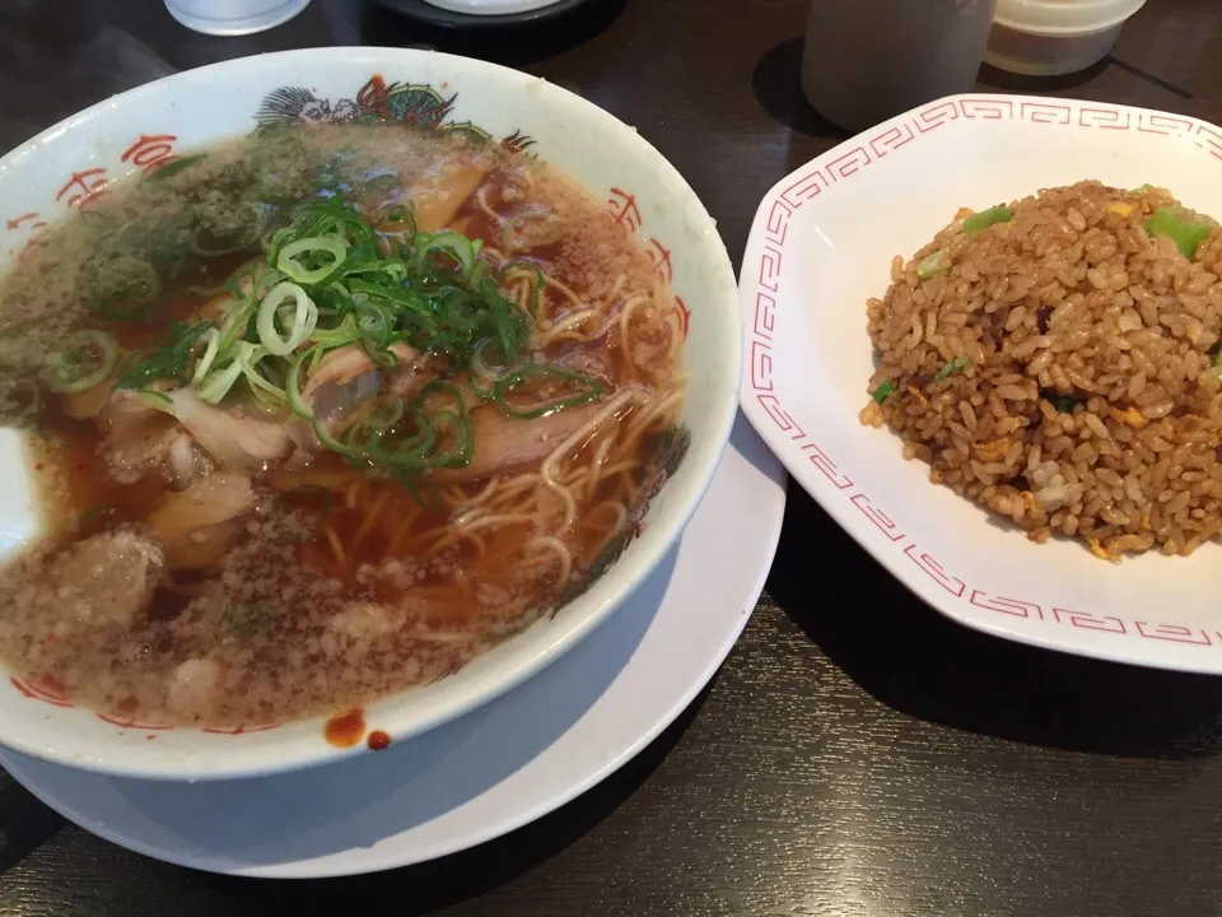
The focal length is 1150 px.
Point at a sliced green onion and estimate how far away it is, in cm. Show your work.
Pixel: (550, 405)
Edges: (493, 394), (601, 387)
Size in the image = sqrt((601 - 493)**2 + (394 - 387)**2) = 108 px
Real size ~ 3.0 cm
Distance = focal length * real size / size in the image = 1150 * 3.0 / 108 = 31.9 cm
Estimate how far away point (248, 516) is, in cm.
29.7
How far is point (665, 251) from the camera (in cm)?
31.6
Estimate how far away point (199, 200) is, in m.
0.362
